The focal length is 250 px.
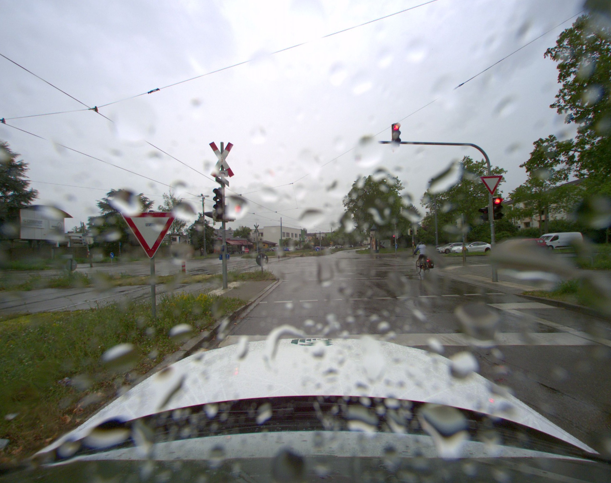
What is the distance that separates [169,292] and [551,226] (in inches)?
2847

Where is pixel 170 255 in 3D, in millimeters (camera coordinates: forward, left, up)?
(51450, 27663, -2837)

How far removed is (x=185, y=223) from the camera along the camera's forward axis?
160ft

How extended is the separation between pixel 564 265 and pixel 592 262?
2.92 feet

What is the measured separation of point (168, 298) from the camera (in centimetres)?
621

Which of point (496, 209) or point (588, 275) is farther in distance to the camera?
point (496, 209)

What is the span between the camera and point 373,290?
802 centimetres

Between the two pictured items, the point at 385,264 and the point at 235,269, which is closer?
the point at 235,269

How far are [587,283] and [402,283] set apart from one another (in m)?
5.09

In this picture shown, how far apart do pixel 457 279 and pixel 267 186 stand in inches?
335

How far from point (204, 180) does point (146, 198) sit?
7819 centimetres

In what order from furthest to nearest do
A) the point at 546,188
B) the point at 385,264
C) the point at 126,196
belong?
the point at 126,196 > the point at 546,188 > the point at 385,264

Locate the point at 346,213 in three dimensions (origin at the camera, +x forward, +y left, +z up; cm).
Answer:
(5504, -914, 598)

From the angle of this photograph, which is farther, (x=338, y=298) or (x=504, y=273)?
(x=504, y=273)

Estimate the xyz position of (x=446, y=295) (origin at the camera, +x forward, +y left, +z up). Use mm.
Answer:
(7147, -4058, -1545)

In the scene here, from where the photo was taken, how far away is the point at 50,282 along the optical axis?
11.5 meters

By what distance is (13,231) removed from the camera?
3920 centimetres

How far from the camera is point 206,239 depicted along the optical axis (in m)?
51.3

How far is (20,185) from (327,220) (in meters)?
46.0

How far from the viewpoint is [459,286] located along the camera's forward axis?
8507 mm

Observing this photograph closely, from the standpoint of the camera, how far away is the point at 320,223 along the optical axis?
119ft

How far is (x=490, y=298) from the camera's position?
21.7 ft

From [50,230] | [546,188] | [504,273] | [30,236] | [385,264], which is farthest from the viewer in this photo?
[50,230]
